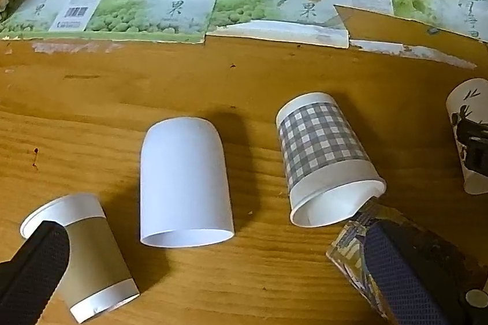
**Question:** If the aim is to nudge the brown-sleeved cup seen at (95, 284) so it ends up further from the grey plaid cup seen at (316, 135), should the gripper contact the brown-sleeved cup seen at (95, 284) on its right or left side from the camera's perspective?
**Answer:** Right

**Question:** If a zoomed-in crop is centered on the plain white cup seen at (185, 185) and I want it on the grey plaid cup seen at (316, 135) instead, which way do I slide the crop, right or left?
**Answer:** Right

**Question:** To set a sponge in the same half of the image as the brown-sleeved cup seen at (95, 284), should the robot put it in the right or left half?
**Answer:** Left

